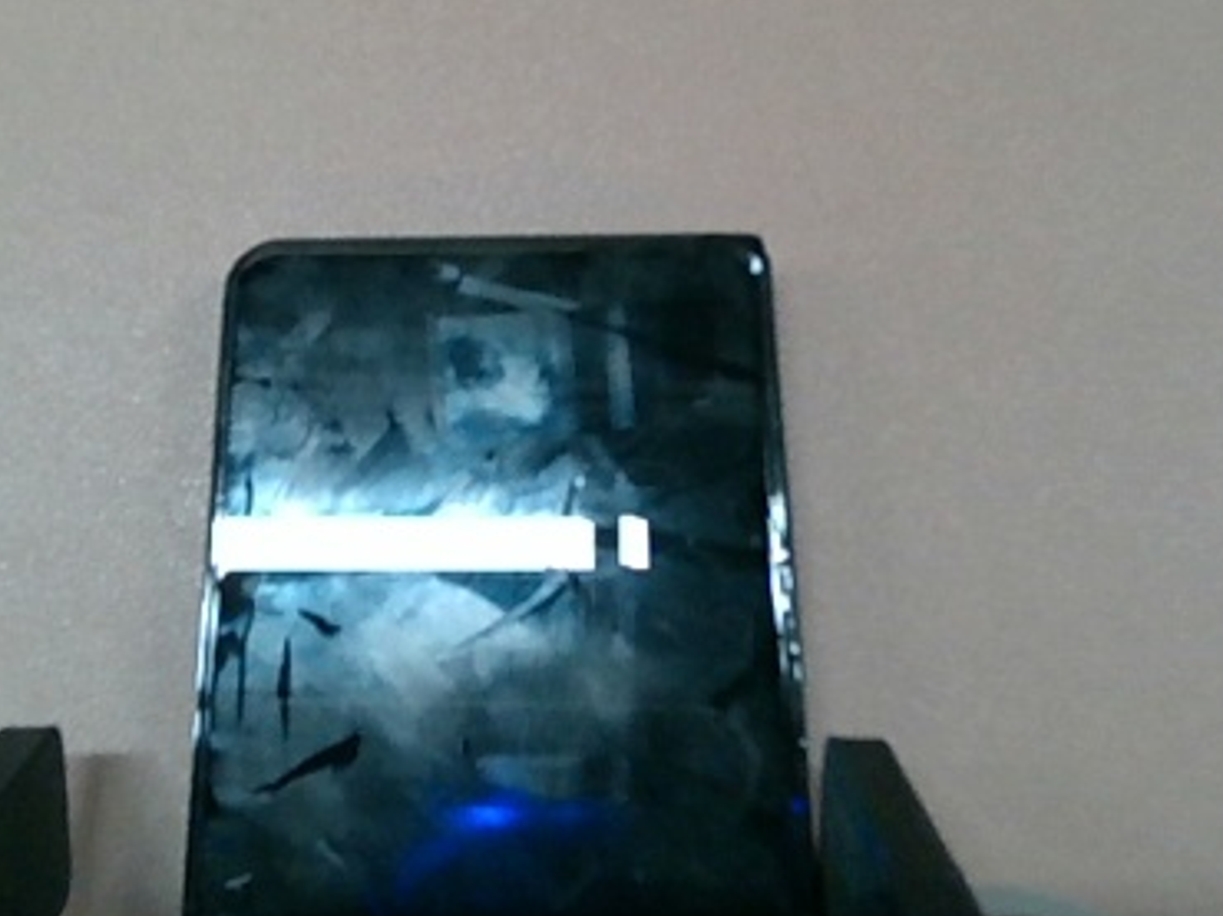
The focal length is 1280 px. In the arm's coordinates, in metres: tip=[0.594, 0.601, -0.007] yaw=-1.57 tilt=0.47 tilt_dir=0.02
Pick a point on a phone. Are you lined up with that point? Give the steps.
Phone: pixel (504, 851)
Where the gripper would land: (453, 768)
Gap right in the picture ~ 0.006 m
Gap up in the picture ~ -0.009 m
Picture right, in the arm's axes = (cos(yaw), sin(yaw)) = (cos(-1.57), sin(-1.57)) = (0.001, -1.000)
Picture up, in the arm's axes = (-sin(yaw), cos(yaw)) = (1.000, 0.001)
Move = gap right * picture right + gap up * picture up = 0.006 * (0.001, -1.000) + (-0.009) * (1.000, 0.001) = (-0.009, -0.006) m
New position = tip + move = (0.594, 0.601) + (-0.009, -0.006) = (0.585, 0.595) m
Distance to move = sqrt((-0.009)**2 + (-0.006)**2) = 0.011 m
Lined up (within 0.02 m)? 0.011 < 0.02, so yes
